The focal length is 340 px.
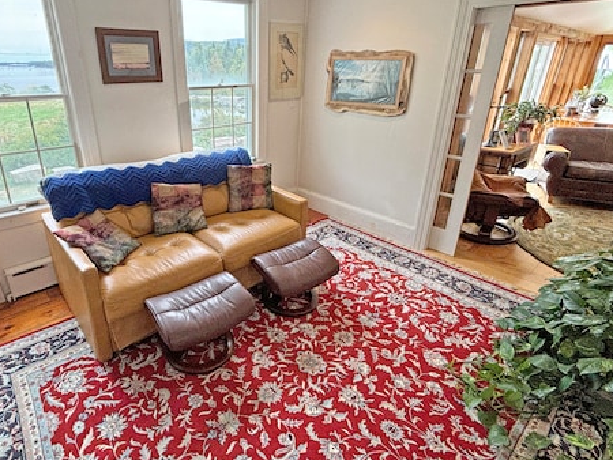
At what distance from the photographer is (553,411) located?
1.90 meters

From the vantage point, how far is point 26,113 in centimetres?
202

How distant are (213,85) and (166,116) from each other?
601 millimetres

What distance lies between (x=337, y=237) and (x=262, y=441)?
2128 mm

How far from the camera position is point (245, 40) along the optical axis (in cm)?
317

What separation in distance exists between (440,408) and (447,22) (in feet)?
8.54

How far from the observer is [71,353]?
73.9 inches

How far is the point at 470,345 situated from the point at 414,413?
673 mm

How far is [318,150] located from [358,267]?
153cm

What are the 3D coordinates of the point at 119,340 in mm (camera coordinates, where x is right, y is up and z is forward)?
(-1058, -620, 1812)

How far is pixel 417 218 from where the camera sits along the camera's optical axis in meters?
3.31

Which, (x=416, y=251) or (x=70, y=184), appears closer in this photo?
(x=70, y=184)

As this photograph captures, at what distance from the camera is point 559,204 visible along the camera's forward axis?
188 inches

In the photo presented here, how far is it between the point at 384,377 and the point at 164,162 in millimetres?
2061

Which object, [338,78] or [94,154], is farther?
[338,78]

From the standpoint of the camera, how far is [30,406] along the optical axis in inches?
61.5

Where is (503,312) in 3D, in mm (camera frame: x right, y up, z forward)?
(1288, -544, 2592)

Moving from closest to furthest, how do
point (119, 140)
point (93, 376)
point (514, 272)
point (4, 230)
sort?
1. point (93, 376)
2. point (4, 230)
3. point (119, 140)
4. point (514, 272)

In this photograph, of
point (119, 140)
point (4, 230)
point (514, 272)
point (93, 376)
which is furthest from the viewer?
point (514, 272)

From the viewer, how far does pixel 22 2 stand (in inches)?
73.3

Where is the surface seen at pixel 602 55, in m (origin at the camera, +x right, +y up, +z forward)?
(5.27, 3.22, 7.01)

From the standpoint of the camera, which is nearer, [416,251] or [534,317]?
[534,317]

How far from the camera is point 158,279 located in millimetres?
1890
